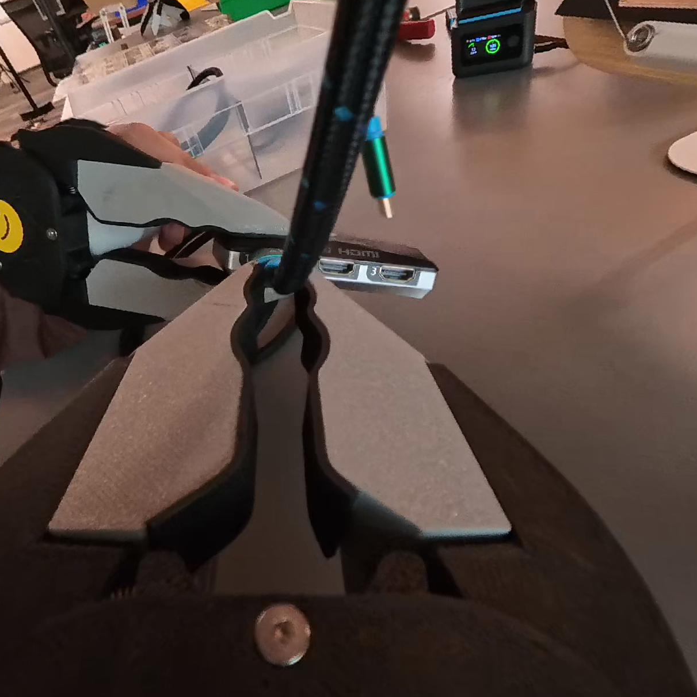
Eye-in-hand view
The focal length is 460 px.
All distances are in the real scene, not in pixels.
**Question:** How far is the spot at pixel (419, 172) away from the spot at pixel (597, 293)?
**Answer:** 18.1 cm.

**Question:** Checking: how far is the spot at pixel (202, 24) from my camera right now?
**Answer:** 116.5 cm.

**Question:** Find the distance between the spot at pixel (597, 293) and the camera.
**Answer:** 25.7 cm.

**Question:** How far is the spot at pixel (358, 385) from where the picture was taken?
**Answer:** 9.2 cm.

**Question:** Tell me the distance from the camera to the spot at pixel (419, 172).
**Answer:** 37.9 cm.

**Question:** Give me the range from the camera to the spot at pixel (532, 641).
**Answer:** 5.6 cm.

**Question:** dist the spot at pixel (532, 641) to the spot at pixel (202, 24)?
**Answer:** 150.6 cm.

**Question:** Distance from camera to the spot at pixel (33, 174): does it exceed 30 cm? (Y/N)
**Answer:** N.

